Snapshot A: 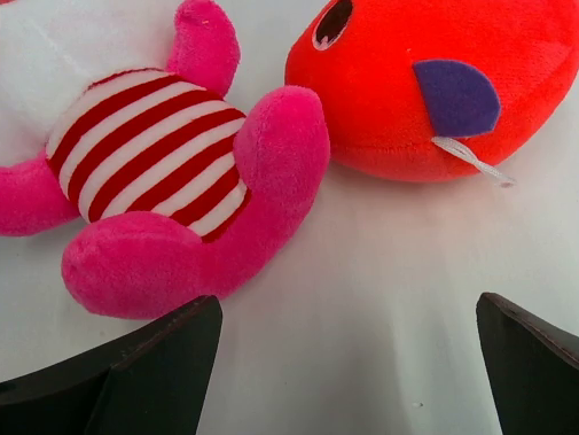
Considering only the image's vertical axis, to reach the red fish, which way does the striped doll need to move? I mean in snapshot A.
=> up
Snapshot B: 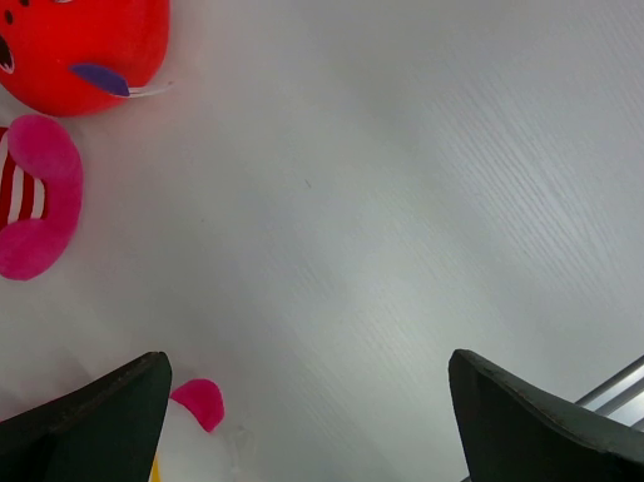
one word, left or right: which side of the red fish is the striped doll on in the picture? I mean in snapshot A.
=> left
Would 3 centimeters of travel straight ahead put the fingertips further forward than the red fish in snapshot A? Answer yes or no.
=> No.
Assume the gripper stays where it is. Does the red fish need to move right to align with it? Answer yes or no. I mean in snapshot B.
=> Yes.
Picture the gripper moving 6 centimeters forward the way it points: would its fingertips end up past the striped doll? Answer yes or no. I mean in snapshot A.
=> Yes.
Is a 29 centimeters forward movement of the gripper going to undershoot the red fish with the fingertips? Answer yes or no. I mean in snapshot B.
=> No.
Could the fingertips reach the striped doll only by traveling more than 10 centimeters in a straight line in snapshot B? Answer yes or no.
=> Yes.
